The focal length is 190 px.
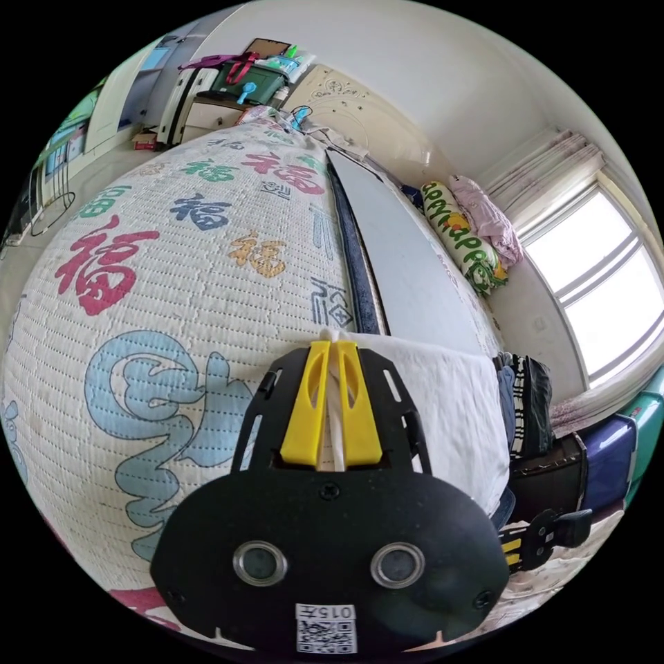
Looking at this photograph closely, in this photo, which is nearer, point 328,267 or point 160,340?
point 160,340

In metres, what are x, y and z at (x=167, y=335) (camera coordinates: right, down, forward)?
(-0.148, -0.002, 0.135)

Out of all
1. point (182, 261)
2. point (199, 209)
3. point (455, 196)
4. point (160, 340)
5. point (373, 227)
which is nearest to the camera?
point (160, 340)

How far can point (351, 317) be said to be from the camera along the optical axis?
267mm

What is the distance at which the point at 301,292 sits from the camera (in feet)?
0.78

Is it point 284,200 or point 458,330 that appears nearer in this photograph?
point 284,200

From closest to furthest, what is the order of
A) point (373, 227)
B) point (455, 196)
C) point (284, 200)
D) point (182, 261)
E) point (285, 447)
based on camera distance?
point (285, 447), point (182, 261), point (284, 200), point (373, 227), point (455, 196)

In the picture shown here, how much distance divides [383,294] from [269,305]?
19.4cm

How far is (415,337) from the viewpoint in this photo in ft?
1.03

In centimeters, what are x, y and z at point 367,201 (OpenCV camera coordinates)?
(11.4, -45.9, 55.3)

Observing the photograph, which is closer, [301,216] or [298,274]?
[298,274]

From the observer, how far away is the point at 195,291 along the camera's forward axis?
0.534 ft

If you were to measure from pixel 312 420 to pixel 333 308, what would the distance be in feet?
0.65

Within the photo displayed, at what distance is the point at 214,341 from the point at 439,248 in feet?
4.29

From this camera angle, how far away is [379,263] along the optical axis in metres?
0.36

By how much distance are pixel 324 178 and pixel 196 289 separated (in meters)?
0.60

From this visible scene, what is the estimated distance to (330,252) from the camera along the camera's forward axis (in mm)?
312

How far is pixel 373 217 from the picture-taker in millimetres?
487

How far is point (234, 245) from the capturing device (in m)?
0.21

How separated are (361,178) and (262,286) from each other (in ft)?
3.00

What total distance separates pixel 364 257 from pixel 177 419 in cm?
37.1

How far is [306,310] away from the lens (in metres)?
0.23

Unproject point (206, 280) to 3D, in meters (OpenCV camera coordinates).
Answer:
(-0.134, -0.061, 0.173)
